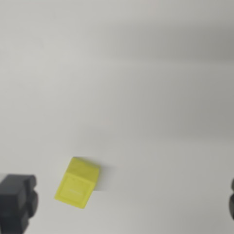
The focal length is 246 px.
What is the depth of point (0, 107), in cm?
42.3
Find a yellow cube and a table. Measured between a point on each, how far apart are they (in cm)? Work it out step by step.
Yellow cube: pixel (77, 182), depth ≈ 41.2 cm
Table: pixel (136, 72), depth ≈ 41.1 cm
Gap across the image ≈ 20.8 cm
Depth gap = 41.2 − 41.1 = 0.1 cm
Straight-line distance = √(gap across the image² + depth gap²) = √(20.8² + 0.1²) = 20.8 cm
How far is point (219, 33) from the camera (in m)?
0.395
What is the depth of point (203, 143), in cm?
45.3
